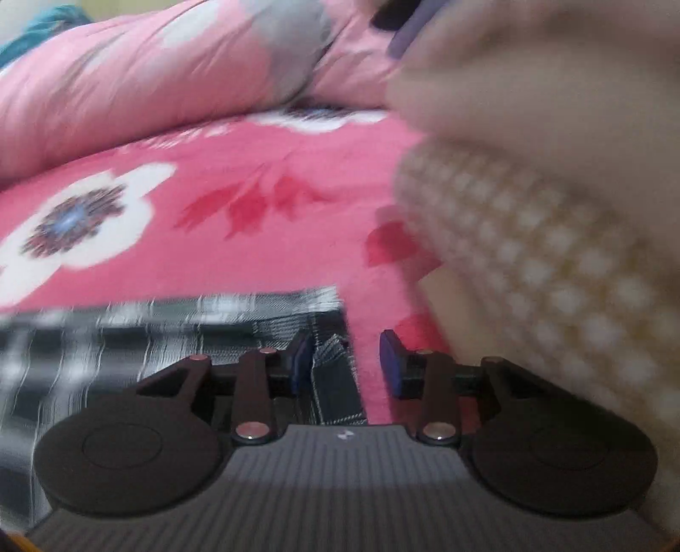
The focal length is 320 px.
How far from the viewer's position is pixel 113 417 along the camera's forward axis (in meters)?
0.053

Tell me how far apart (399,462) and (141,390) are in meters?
0.067

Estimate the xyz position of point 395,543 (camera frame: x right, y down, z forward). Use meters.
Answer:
(0.007, 0.039, 0.033)

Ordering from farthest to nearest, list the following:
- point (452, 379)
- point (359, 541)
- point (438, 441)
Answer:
point (452, 379), point (438, 441), point (359, 541)

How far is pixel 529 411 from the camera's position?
0.198 ft

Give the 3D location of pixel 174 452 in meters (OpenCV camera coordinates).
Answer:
(-0.033, 0.035, 0.048)

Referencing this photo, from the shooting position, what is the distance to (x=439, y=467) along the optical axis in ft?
0.160

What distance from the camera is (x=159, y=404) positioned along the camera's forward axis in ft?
0.202

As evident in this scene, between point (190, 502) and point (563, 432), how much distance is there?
0.244 ft

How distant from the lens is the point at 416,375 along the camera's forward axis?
95 millimetres

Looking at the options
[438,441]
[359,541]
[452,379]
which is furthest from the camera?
[452,379]

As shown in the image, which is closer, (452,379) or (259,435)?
(259,435)

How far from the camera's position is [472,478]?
45 mm

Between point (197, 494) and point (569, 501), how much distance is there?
2.49 inches

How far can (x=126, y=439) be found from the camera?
0.048m

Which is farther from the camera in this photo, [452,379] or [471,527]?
[452,379]

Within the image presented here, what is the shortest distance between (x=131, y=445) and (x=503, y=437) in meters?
0.076

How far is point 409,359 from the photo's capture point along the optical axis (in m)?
0.100

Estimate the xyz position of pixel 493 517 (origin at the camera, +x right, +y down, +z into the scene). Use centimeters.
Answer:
(2.3, 3.9, 3.5)

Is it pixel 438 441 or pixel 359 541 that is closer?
pixel 359 541

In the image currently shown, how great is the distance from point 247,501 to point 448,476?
0.114 ft

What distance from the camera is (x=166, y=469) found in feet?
0.141
